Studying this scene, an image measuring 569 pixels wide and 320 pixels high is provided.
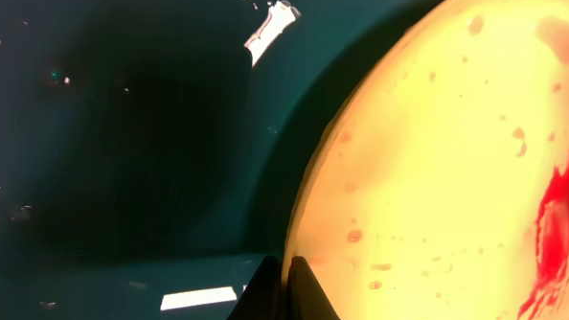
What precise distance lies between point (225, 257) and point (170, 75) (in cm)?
6.1

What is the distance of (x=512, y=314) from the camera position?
136mm

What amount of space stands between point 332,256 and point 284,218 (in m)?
0.021

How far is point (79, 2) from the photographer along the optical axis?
0.267 feet

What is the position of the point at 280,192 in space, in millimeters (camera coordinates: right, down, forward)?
(-1, 10, 100)

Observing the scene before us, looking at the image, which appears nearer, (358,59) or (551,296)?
(358,59)

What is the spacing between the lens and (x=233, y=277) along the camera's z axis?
0.109 m

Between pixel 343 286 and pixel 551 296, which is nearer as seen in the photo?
pixel 343 286

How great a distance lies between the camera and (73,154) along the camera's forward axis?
0.290 ft

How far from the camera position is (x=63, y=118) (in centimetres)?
8.6

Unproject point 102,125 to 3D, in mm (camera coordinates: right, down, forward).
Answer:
(-52, -10, 88)

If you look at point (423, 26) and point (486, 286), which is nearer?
point (423, 26)

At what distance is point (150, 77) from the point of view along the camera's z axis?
0.290 feet

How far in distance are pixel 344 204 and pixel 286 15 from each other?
0.199ft

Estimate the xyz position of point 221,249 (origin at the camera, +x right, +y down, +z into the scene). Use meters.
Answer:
(-0.021, 0.030, 0.105)

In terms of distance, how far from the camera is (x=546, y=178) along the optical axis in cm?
12.7

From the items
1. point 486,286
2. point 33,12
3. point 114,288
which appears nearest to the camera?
point 33,12

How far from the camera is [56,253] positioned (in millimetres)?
93

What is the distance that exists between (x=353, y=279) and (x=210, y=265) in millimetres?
50

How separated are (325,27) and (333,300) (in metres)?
0.091

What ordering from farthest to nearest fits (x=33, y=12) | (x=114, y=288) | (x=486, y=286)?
(x=486, y=286) > (x=114, y=288) > (x=33, y=12)

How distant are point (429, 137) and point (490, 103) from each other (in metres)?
0.027

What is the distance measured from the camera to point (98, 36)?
0.274 feet
